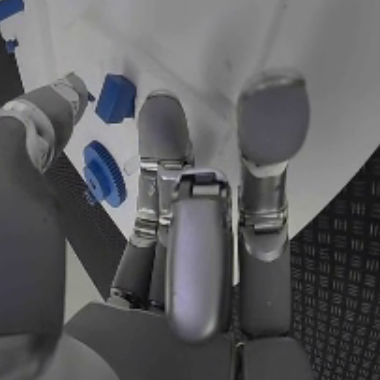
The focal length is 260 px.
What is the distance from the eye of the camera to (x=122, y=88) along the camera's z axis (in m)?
0.141

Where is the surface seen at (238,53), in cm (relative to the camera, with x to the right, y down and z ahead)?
(2.4, -4.8, 11.1)

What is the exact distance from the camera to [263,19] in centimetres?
9.7

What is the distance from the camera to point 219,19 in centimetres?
10.8

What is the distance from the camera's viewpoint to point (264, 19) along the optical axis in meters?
0.096

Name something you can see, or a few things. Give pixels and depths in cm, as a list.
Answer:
- small blue peg (113,98): 13.8 cm

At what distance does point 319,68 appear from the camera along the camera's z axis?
3.67 inches

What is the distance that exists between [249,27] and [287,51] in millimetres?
18

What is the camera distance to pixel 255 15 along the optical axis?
98mm

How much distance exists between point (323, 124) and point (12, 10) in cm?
25.1

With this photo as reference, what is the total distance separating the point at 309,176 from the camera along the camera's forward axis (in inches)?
4.55

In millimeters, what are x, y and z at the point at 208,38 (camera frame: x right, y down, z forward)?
(12, -57, 116)

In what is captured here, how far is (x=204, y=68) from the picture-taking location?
12.5 cm
